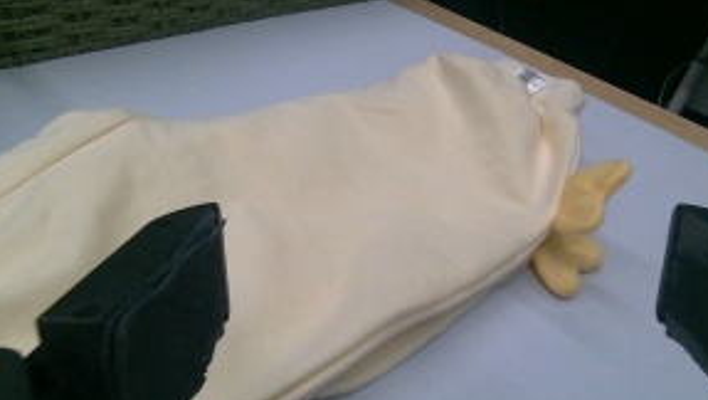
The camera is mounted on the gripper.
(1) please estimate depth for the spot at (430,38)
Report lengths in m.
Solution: roughly 0.456 meters
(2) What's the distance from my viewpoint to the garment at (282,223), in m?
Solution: roughly 0.219 meters
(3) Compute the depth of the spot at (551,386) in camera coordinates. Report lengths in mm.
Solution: roughly 196 millimeters
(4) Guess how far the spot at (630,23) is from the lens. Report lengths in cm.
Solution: roughly 158.3 centimeters
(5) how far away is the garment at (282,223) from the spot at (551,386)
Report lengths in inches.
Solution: roughly 4.8 inches
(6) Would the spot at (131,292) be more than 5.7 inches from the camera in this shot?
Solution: no
